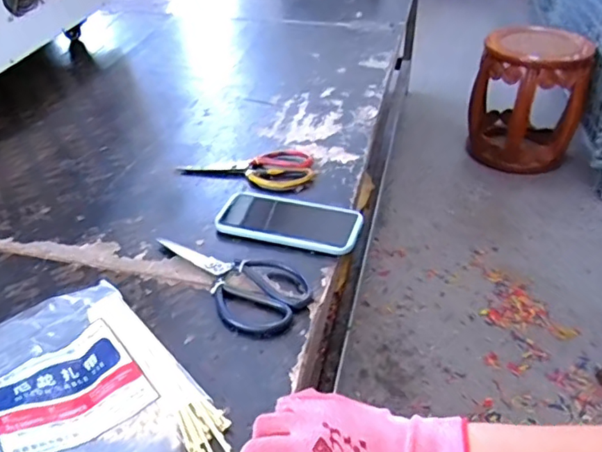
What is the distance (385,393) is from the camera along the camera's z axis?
110.1 centimetres

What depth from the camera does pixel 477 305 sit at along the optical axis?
1302 millimetres

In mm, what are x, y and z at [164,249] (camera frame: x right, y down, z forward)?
(-158, 27, 630)

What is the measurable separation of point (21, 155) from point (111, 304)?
40.4 centimetres

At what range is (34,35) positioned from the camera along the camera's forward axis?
1012 millimetres

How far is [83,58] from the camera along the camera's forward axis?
46.31 inches

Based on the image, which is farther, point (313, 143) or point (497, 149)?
point (497, 149)

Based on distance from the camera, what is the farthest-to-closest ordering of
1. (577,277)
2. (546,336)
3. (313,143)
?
(577,277), (546,336), (313,143)

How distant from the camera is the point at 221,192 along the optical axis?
724 mm

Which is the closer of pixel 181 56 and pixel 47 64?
pixel 47 64

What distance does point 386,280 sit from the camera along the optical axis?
136.8cm

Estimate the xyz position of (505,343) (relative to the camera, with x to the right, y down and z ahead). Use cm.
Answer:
(44.9, 25.7, 122.0)

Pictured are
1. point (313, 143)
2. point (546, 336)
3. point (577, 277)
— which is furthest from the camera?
point (577, 277)

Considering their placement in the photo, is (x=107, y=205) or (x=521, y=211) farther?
(x=521, y=211)

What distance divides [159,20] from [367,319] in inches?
35.86

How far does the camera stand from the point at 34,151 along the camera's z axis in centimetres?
83.4

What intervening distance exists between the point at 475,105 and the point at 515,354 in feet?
2.921

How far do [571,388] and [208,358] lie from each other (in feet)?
2.971

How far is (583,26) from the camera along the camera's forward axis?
1750 millimetres

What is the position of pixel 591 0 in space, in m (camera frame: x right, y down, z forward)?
(0.876, -0.680, 1.666)

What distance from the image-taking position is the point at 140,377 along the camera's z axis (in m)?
0.463

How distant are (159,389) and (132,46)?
3.266 ft

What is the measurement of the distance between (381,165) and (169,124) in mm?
768
